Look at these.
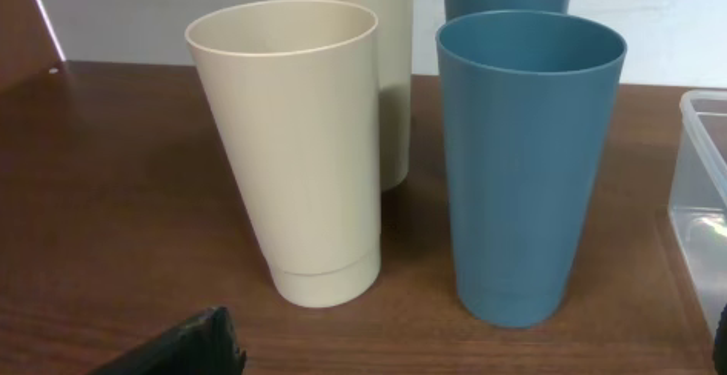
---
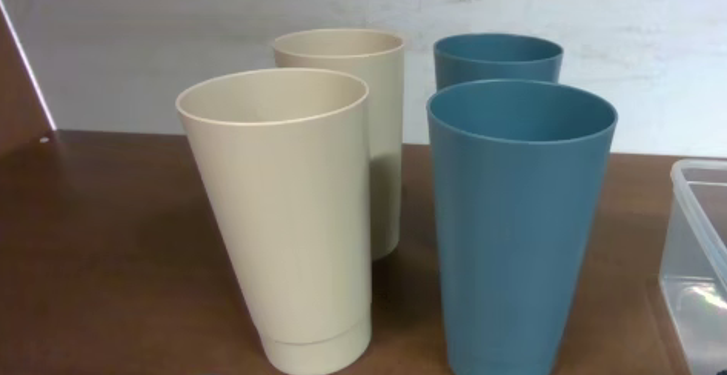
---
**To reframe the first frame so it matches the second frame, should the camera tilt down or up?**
Up.

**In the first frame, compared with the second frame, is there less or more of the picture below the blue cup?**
More.

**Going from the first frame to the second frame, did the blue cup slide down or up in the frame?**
Down.

